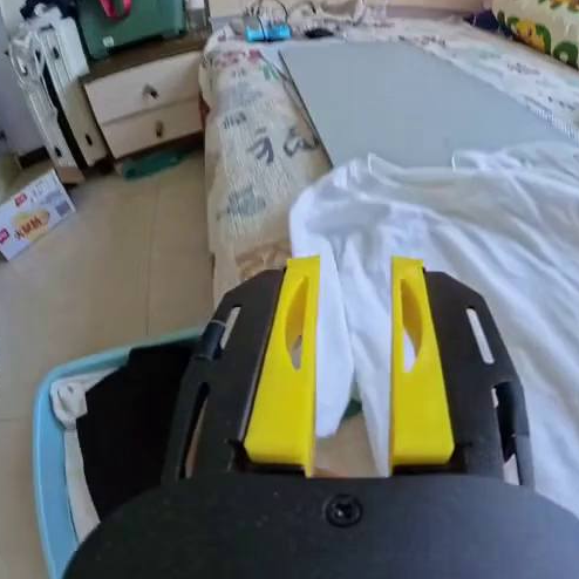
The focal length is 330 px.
(1) Is it pixel column 542, row 102 or pixel column 261, row 50 that's farther from the camera?
Options: pixel column 542, row 102 | pixel column 261, row 50
Solution: pixel column 261, row 50
(2) how far away is pixel column 144, row 374 from the camera in this shot
Options: 246 mm | 533 mm
Solution: 533 mm
(3) Which is the far one, pixel column 170, row 34 or pixel column 359, row 420?
Options: pixel column 170, row 34 | pixel column 359, row 420
Solution: pixel column 170, row 34
